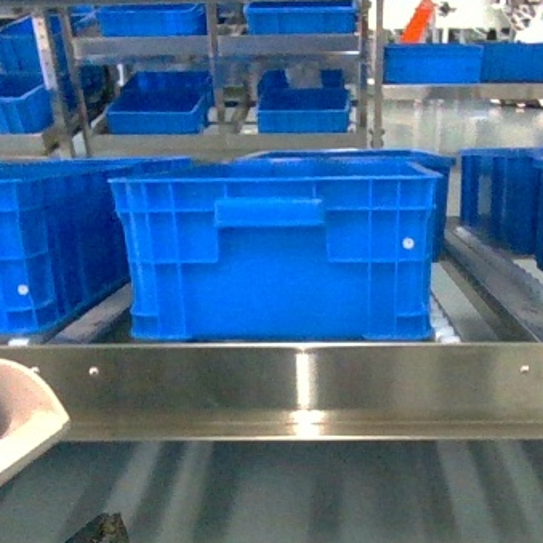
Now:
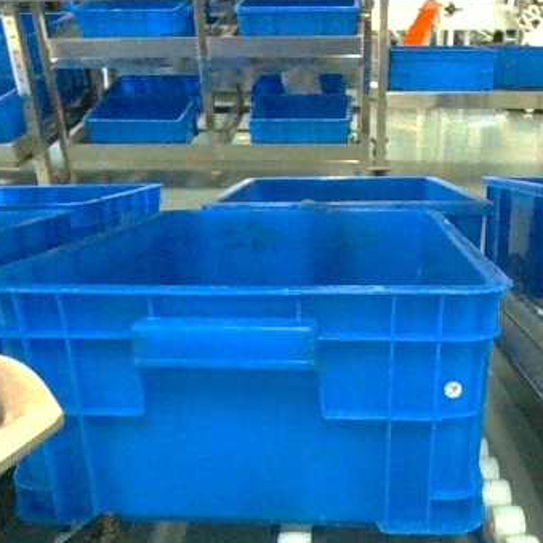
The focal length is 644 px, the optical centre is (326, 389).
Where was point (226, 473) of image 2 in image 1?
[268, 302]
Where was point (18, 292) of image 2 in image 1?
[143, 181]
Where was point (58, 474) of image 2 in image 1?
[161, 305]
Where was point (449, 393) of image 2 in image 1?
[405, 245]
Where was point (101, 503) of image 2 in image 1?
[188, 326]
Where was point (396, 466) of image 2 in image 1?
[374, 295]
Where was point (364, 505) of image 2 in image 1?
[355, 323]
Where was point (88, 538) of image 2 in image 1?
on the gripper
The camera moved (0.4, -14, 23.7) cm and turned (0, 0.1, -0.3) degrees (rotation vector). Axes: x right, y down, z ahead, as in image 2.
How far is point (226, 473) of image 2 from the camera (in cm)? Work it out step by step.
In image 1: (268, 302)
Lens distortion: small
Without the rotation = (268, 302) rotated by (0, -0.1, 0.3) degrees = (267, 302)
Shift in y = 302 − 473 = -171 px
Pixels from centre = 302 − 389 = -87 px
Depth = (focal length × move down − pixels from centre × move ahead) ÷ shift = (644 × (-14) − (-87) × 23.7) ÷ (-171) = (-9016 − (-2061.9)) ÷ (-171) = -6954.1 ÷ (-171) = 40.7 cm
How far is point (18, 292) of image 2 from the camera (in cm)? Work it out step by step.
In image 1: (143, 181)
Lens distortion: small
Without the rotation = (143, 181) rotated by (0, -0.1, 0.3) degrees = (143, 180)
Shift in x = 143 − 18 = 125 px
Pixels from centre = 143 − 326 = -183 px
Depth = (focal length × move right − pixels from centre × move ahead) ÷ shift = (644 × 0.4 − (-183) × 23.7) ÷ 125 = (257.6 − (-4337.1)) ÷ 125 = 4594.7 ÷ 125 = 36.8 cm
